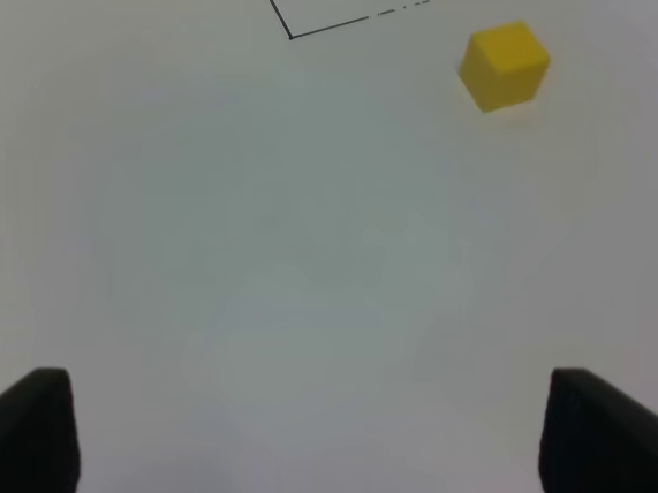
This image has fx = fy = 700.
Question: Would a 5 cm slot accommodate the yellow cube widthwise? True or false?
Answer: False.

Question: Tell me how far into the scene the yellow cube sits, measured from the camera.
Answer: 47.4 cm.

